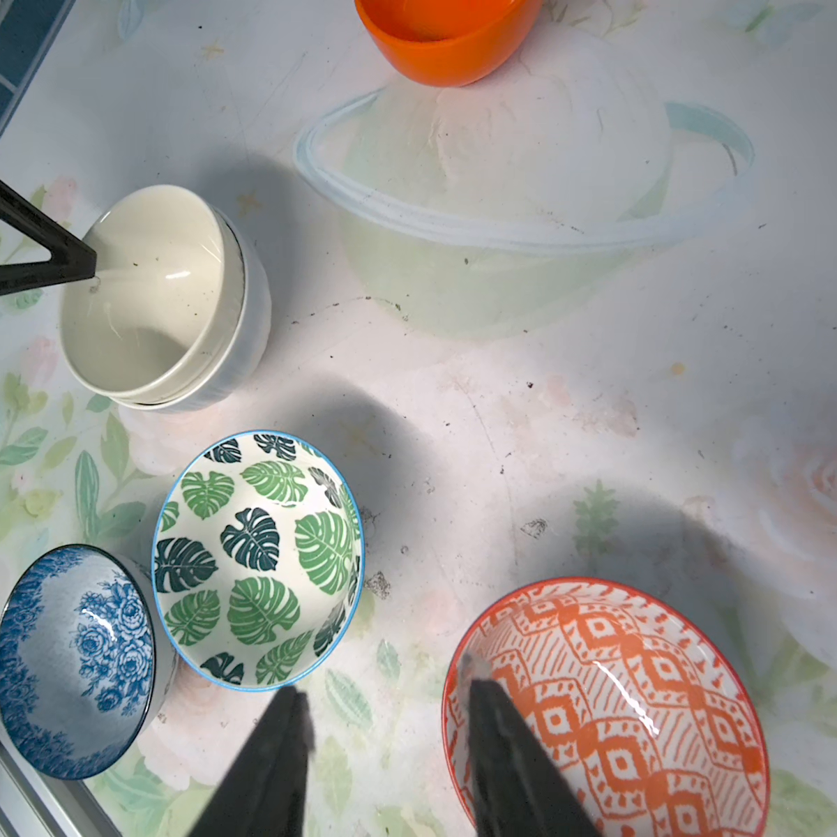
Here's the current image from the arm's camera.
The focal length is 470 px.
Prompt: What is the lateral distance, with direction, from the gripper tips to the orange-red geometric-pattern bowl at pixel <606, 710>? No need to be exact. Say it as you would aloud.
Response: Right eleven centimetres.

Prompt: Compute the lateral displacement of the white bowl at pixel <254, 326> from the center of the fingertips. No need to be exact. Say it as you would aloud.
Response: Left seven centimetres.

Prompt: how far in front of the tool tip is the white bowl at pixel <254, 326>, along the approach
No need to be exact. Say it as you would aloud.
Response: Twenty centimetres.

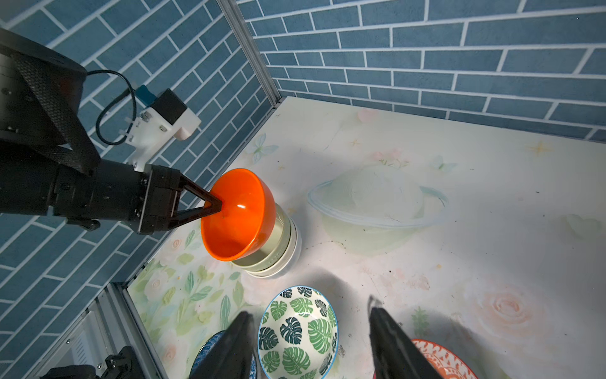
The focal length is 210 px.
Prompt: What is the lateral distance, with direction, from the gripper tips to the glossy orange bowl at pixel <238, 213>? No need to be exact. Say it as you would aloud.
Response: Left ten centimetres.

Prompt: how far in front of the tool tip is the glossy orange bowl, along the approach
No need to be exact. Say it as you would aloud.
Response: Twenty-one centimetres.

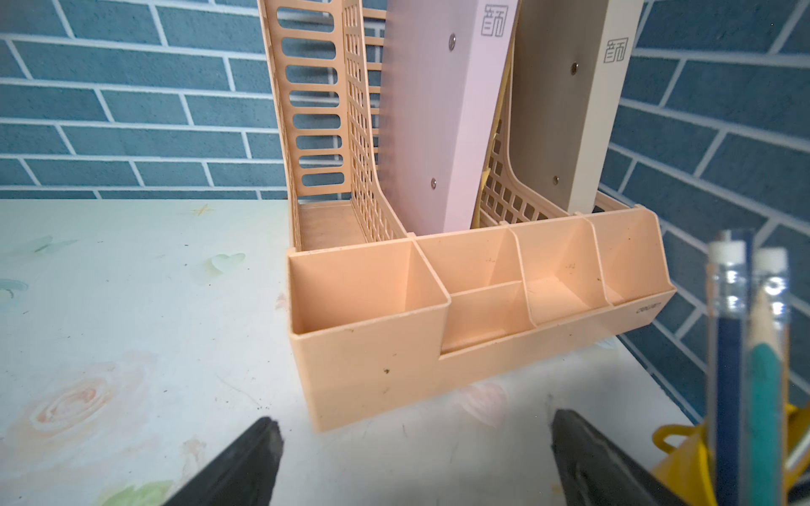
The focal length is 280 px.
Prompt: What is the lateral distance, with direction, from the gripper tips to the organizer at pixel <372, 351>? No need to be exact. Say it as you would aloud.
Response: Left two centimetres.

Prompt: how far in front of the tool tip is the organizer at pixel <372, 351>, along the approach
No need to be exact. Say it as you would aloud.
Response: Five centimetres.

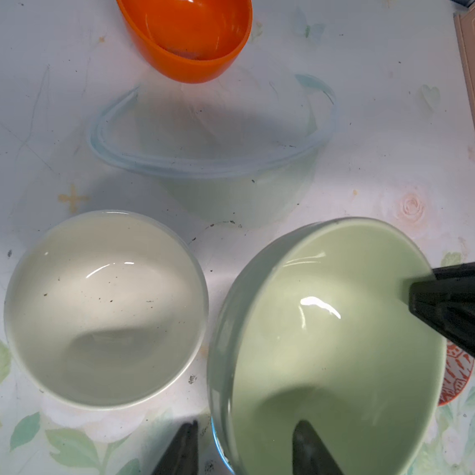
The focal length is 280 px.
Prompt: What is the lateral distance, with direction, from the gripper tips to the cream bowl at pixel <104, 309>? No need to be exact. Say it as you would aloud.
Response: Left eleven centimetres.

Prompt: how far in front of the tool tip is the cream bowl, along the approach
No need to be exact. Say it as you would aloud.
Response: Twelve centimetres.

